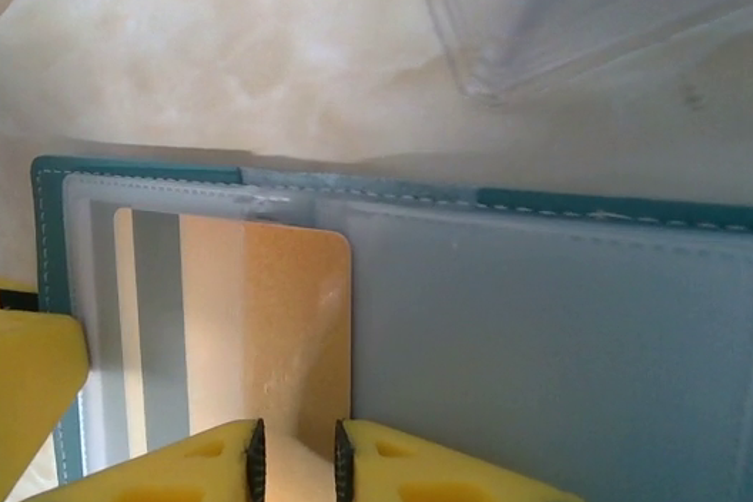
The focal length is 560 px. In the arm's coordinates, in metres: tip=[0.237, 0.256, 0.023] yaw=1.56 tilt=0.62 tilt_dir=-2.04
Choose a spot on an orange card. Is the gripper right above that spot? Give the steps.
Orange card: pixel (270, 330)
Spot straight below the gripper: (327, 425)
Gap right in the image ≈ -0.011 m
Gap up in the image ≈ 0.016 m
Image right, in the arm's axes = (cos(yaw), sin(yaw)) = (cos(1.56), sin(1.56)) = (0.011, 1.000)
Image up, in the arm's axes = (-sin(yaw), cos(yaw)) = (-1.000, 0.011)
Move = gap right × image right + gap up × image up = -0.011 × (0.011, 1.000) + 0.016 × (-1.000, 0.011) = (-0.016, -0.011) m
Target = tip + move = (0.237, 0.256) + (-0.016, -0.011) = (0.221, 0.245) m
Length of the move = √((-0.016)² + (-0.011)²) = 0.019 m
Lined up (within 0.02 m)? 0.019 < 0.02, so yes
